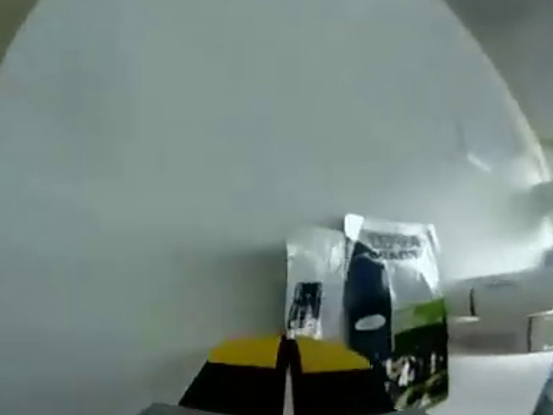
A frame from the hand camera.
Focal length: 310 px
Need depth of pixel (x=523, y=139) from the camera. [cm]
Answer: 78.8
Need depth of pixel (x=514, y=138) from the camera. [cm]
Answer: 67.4
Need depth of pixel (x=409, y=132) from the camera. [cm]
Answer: 26.4
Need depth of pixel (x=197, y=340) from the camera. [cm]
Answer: 12.2
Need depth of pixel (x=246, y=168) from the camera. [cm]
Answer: 15.6
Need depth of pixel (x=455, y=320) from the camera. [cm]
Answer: 19.7
